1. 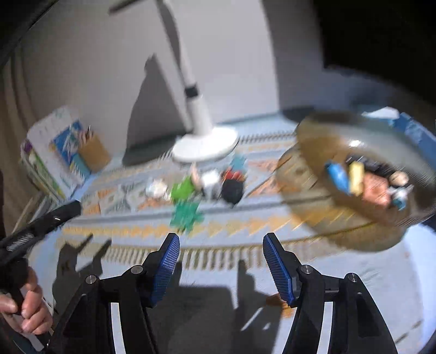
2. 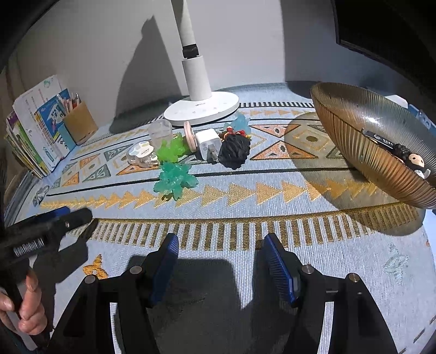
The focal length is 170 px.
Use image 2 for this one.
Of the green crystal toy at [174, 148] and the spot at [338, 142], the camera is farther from the green crystal toy at [174, 148].
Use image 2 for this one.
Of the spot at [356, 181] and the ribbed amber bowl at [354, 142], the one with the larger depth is the spot at [356, 181].
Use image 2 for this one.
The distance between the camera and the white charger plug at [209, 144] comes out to 19.3 centimeters.
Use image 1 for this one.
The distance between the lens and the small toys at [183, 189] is 27.3 centimeters.
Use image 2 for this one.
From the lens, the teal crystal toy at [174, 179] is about 17.6 centimeters away.
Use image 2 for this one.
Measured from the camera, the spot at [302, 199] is 14.8 centimeters away.
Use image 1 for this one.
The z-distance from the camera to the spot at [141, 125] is 45.8 centimeters.
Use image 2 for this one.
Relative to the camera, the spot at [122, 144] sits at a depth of 29.4 centimeters.
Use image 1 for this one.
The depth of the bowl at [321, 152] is 25.6 centimeters.
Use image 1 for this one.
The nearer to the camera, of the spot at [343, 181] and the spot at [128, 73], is the spot at [343, 181].
